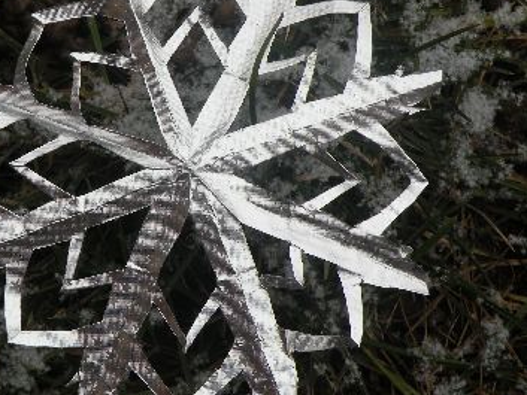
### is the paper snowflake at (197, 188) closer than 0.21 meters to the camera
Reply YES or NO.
NO

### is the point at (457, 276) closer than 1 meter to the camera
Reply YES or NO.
YES

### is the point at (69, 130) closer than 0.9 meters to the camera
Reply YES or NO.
YES

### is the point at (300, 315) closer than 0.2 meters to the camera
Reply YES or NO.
NO

